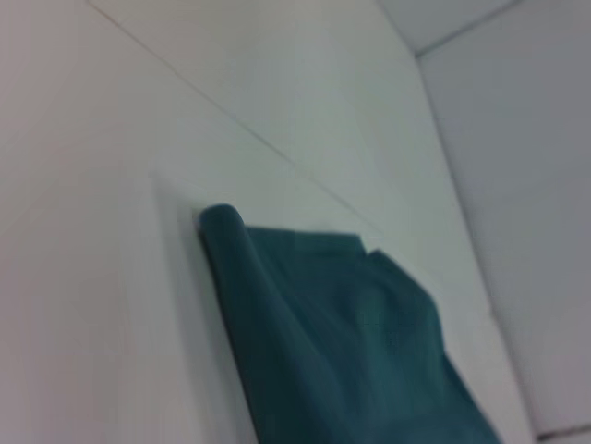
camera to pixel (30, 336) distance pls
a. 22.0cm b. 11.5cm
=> a.
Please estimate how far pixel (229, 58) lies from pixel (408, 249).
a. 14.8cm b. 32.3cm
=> b.
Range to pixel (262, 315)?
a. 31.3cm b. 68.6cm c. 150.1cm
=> a.
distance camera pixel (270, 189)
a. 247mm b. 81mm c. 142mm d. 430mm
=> d.
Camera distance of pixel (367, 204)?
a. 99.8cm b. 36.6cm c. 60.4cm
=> c.
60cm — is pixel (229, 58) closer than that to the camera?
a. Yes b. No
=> a.
